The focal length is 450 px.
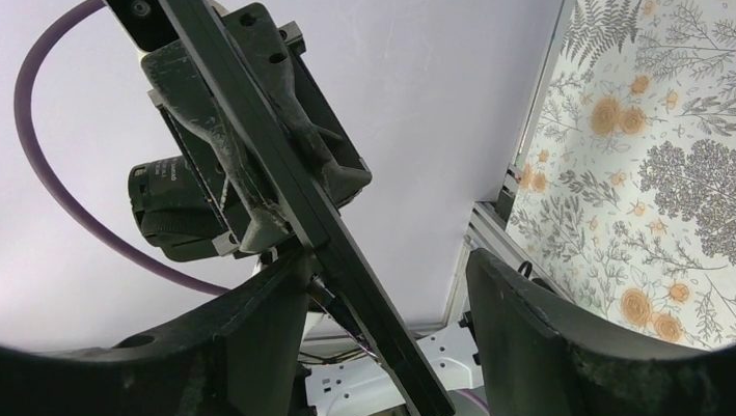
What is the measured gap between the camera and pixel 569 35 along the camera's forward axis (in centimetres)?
57.2

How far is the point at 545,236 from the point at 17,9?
0.70 meters

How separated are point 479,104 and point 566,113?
16.5 centimetres

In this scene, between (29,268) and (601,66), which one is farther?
(29,268)

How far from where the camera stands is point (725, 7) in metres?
0.38

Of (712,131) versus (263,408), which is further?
(712,131)

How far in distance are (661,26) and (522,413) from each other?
50.1 centimetres

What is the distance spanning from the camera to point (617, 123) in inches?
19.53

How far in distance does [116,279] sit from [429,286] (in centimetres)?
53.6

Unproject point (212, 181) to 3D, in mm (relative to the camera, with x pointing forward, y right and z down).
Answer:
(200, -68, -12)

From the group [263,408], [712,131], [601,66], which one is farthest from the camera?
[601,66]

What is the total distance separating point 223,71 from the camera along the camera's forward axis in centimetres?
12.5

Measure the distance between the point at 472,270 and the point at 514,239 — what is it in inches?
22.96

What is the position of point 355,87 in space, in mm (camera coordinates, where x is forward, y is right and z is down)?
(653, -17, -175)

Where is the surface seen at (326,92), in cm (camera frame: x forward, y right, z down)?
(64.9, -5.9, -16.6)

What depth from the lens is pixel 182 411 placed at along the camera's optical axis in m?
0.06

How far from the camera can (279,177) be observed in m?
0.12

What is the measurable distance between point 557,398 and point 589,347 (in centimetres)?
1.0

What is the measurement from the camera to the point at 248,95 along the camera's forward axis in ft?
0.41

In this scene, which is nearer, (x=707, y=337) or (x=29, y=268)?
(x=707, y=337)

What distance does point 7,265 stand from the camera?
0.66 metres

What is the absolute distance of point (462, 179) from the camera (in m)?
0.78

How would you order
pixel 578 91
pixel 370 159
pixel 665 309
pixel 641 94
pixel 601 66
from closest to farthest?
1. pixel 665 309
2. pixel 641 94
3. pixel 601 66
4. pixel 578 91
5. pixel 370 159
